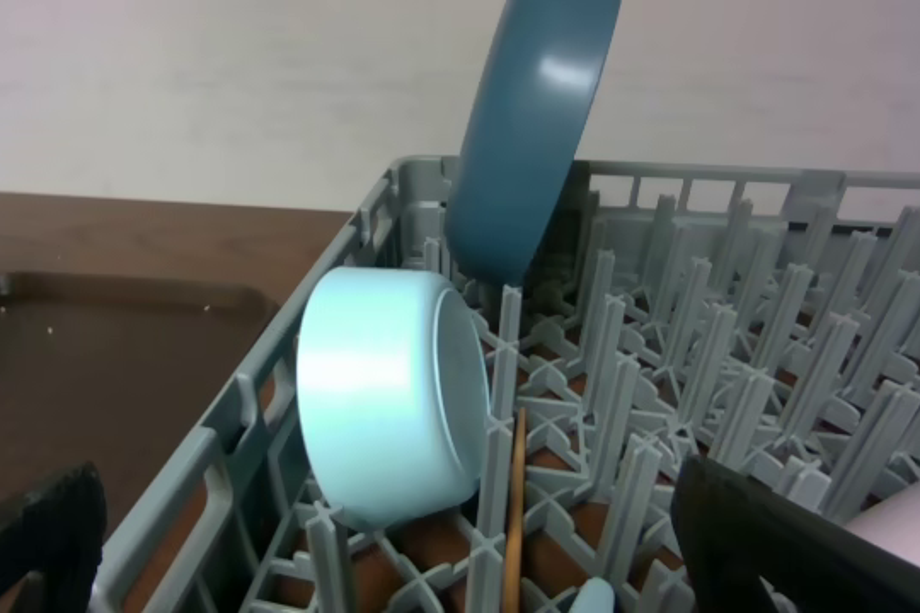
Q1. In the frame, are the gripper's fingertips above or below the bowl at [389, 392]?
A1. below

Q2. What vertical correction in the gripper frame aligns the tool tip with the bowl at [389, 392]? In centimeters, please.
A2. down by 4

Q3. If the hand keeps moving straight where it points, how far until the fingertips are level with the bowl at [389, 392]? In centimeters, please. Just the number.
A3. 10

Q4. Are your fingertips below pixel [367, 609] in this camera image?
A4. no

